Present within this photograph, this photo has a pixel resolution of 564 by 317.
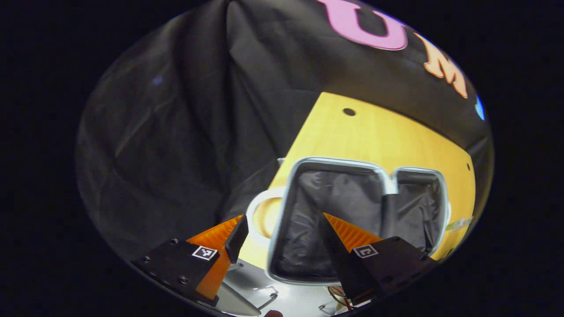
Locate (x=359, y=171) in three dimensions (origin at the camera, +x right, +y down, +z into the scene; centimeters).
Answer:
(17.7, 2.8, 28.7)

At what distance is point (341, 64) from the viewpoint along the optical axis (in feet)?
1.332

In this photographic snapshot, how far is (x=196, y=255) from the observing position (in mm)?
52

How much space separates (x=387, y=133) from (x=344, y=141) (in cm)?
21.5

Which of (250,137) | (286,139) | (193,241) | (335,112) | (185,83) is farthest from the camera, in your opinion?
(286,139)

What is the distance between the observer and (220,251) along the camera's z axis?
6.8 centimetres

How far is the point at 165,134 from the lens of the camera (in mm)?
336

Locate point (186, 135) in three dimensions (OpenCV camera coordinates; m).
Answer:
(-0.348, -0.105, 0.419)

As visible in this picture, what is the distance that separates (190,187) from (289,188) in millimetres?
489

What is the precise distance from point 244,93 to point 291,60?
29.1cm

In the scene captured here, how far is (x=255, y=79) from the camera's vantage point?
57.0 centimetres

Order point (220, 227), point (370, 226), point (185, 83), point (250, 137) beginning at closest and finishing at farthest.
point (220, 227) → point (370, 226) → point (185, 83) → point (250, 137)

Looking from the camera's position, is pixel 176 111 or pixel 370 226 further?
pixel 176 111

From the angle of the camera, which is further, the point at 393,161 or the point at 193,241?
the point at 393,161

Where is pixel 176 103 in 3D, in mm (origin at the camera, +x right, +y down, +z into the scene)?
(-342, -212, 322)

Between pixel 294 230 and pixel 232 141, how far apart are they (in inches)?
23.08

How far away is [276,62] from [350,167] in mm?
585

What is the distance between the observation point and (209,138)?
0.540 m

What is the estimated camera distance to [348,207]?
10.02 inches

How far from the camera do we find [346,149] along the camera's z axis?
402 mm

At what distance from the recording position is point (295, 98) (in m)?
0.666

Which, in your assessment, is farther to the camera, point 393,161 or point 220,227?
point 393,161

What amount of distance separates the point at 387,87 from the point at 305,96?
0.419 metres
